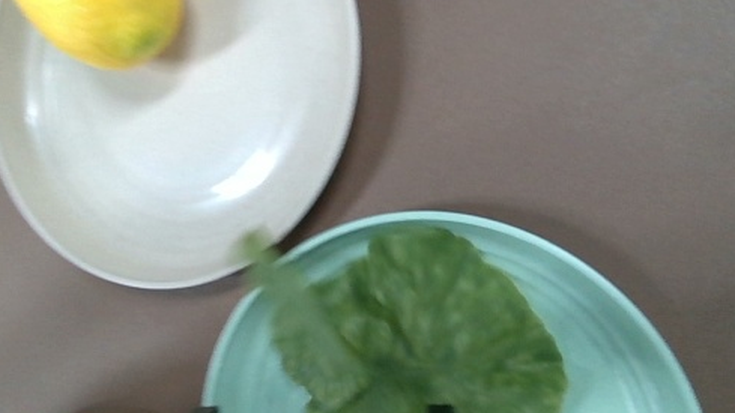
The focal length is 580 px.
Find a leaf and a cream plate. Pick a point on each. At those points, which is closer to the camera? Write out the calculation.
Leaf: at (420, 326), depth ≈ 22.8 cm
Cream plate: at (142, 170), depth ≈ 28.6 cm
Comparison: 22.8 < 28.6
Answer: leaf
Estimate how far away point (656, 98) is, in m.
0.22
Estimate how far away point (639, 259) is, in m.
0.23
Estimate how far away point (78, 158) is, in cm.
29.4
